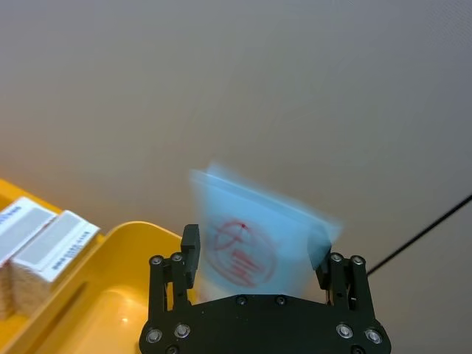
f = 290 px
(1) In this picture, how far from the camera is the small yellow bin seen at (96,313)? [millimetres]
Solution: It's roughly 309 millimetres from the lens.
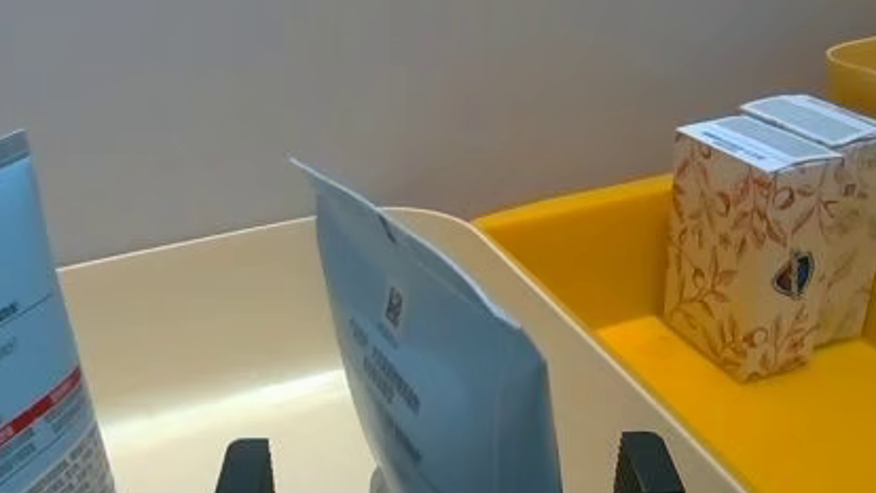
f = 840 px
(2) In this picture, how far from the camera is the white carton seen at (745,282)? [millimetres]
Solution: It's roughly 340 millimetres from the lens.
